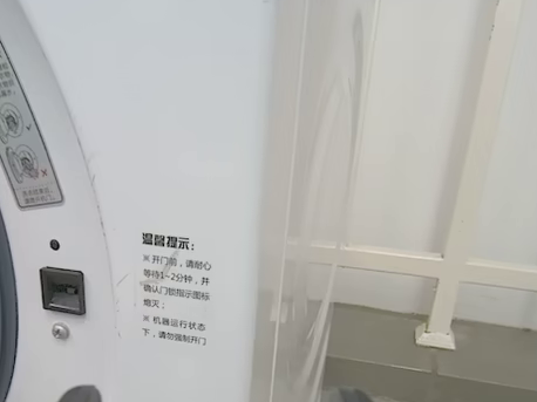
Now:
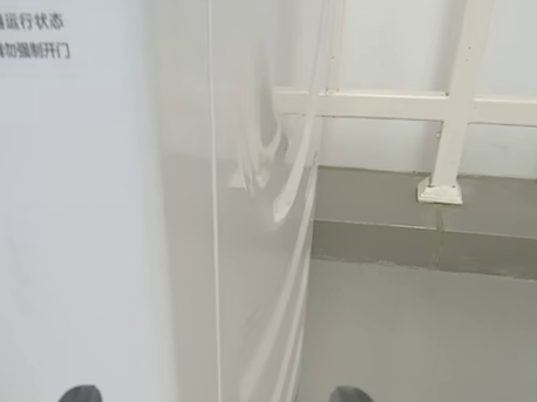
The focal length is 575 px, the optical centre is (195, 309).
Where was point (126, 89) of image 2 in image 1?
[233, 363]
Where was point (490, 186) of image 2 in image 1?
[481, 333]
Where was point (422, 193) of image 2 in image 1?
[419, 337]
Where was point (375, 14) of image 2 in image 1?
[382, 184]
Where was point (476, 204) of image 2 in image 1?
[468, 350]
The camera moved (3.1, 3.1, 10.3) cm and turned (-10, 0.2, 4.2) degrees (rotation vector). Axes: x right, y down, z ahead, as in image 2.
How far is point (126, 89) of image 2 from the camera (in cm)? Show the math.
Match in image 1: (233, 363)
Lens distortion: small
With the camera's turn undone = (233, 363) rotated by (10, -0.2, -4.2) degrees = (231, 260)
Parallax in y = 260 − 89 = 171 px
Pixels from centre = 260 − 309 = -49 px
Depth = (focal length × move down − pixels from centre × move ahead) / parallax = (575 × 3.1 − (-49) × 10.3) / 171 = (1782.5 − (-504.7)) / 171 = 2287.2 / 171 = 13.4 cm
